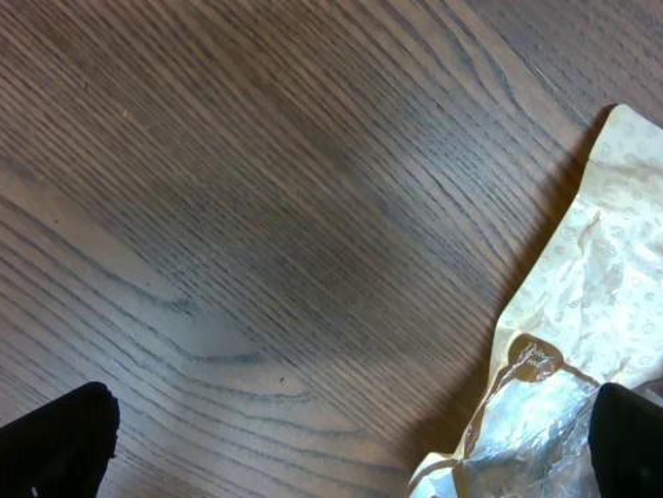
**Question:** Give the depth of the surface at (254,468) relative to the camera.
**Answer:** Close to 21.5 cm.

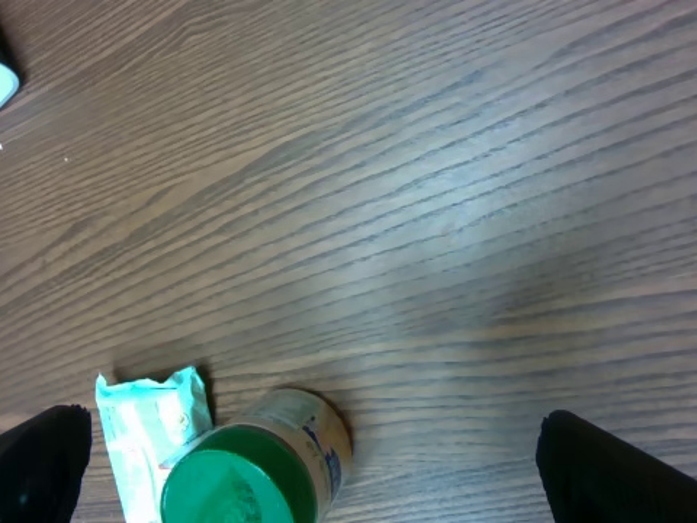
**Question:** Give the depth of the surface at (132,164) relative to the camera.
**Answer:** Close to 29.3 cm.

